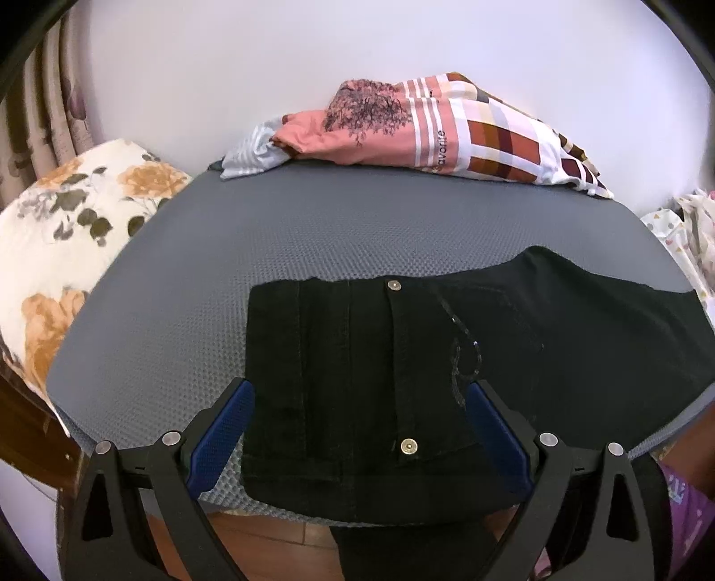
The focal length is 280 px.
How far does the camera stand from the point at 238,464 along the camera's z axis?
14.9 cm

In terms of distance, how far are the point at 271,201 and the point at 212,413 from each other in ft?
1.24

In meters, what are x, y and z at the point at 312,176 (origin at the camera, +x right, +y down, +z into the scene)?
(-0.084, -0.225, 0.454)

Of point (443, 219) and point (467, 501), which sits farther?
point (443, 219)

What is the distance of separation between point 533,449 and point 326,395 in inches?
4.61

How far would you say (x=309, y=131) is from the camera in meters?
0.46

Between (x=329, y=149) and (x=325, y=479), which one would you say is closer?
(x=325, y=479)

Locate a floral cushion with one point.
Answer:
(67, 233)

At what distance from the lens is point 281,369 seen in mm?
157

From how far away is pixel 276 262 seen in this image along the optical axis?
0.950 feet

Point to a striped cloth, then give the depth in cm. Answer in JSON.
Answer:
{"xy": [250, 156], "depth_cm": 46.0}

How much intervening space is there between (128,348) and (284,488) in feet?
0.75

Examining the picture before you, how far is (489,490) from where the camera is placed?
122mm

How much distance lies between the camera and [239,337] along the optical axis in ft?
0.73

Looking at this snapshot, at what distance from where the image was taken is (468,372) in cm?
17.1

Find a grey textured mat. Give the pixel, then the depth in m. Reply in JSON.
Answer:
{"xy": [201, 267], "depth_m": 0.289}

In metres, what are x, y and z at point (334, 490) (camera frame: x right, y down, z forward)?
(-0.013, 0.102, 0.122)

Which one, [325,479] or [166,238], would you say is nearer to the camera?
[325,479]

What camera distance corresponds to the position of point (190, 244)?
32.5 cm

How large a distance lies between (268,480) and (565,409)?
0.21 m
